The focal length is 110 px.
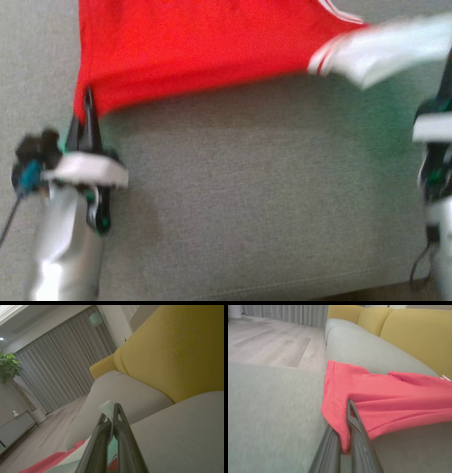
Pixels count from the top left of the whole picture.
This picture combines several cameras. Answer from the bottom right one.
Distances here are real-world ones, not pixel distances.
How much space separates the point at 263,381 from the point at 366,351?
0.49 meters

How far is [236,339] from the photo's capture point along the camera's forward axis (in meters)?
1.36

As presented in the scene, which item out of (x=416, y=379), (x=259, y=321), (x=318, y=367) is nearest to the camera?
(x=416, y=379)

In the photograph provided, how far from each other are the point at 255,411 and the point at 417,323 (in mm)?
1112

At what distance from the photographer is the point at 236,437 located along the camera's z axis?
11.1cm

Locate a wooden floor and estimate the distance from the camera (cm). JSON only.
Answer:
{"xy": [253, 340], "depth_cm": 143.4}

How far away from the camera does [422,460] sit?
11.8cm

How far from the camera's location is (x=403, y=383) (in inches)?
8.02

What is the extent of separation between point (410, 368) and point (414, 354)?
0.41 meters

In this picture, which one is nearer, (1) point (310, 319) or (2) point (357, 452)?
(2) point (357, 452)

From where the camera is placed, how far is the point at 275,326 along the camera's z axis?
90.32 inches

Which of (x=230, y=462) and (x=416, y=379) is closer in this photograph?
(x=230, y=462)

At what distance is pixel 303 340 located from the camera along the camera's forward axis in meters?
1.87

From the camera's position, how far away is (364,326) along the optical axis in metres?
1.92

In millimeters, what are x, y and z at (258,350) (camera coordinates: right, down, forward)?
(-840, -397, 1211)

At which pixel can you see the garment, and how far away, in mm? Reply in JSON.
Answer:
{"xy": [393, 398], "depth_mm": 156}

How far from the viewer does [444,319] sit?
2.103 feet

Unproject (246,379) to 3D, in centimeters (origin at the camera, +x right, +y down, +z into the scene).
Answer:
(-16.0, -1.6, 19.8)

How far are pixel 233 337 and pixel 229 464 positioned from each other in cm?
188.0
